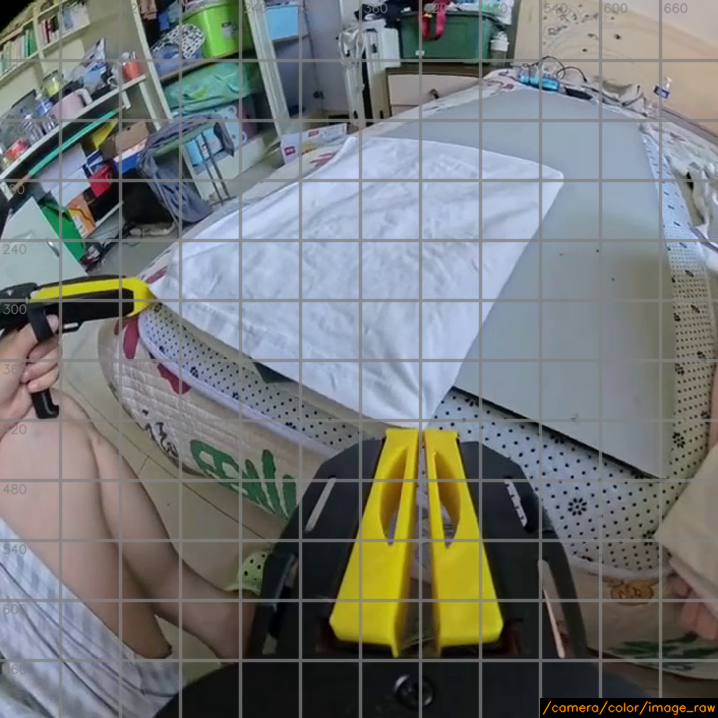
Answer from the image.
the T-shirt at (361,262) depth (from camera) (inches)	12.9
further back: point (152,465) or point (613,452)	point (152,465)
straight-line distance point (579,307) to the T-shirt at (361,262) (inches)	8.5
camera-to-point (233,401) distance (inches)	13.0
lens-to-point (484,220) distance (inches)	13.8
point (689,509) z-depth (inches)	5.5
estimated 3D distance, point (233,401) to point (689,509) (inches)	16.2
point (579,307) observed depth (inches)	10.9
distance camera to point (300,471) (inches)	12.7
